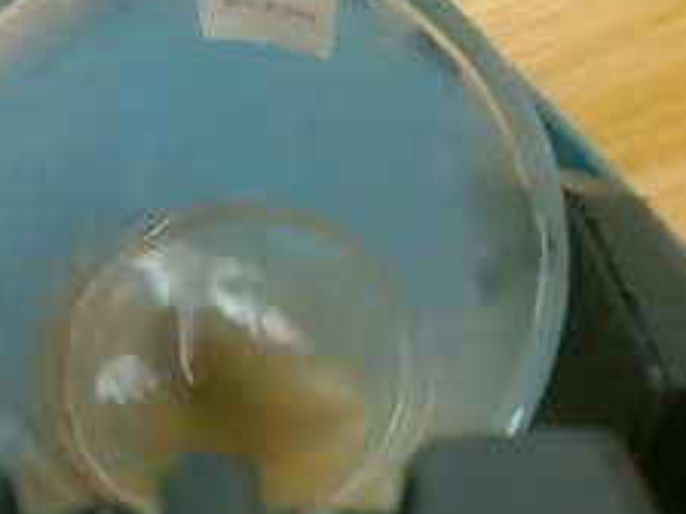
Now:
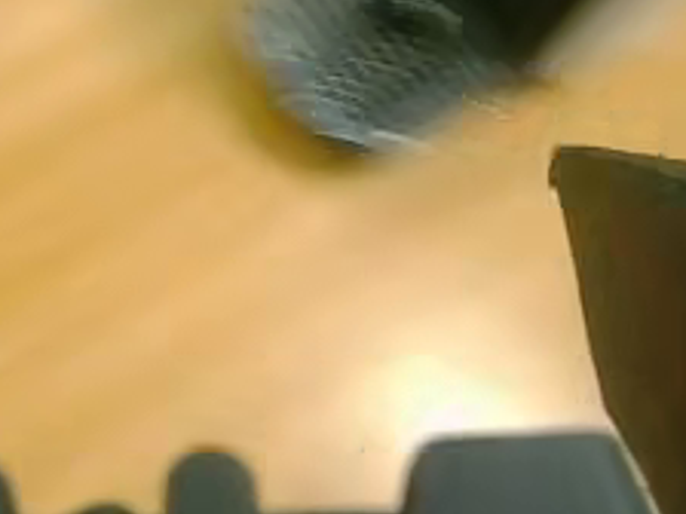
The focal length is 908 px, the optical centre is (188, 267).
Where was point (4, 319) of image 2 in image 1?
out of view
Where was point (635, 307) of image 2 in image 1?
on the gripper
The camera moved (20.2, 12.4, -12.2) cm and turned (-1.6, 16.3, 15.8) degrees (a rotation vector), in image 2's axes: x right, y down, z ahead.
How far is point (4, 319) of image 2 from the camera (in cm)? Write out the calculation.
Same point in image 1: out of view, so can't triangulate
Depth by eye ~ 29.9 cm
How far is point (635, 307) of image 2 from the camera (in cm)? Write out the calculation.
Same point in image 1: it moves with the camera, so can't triangulate
Depth by eye ~ 10.0 cm
